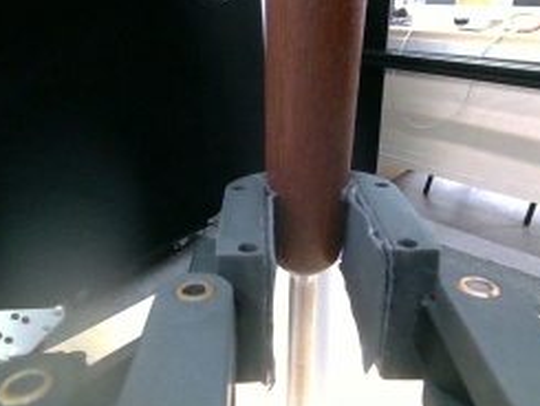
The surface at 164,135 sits 1.592m from the camera.
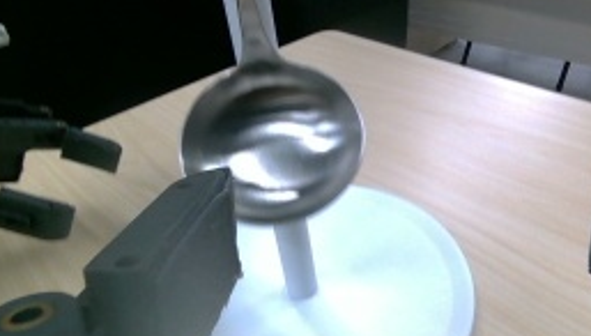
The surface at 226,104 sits 0.220m from the camera.
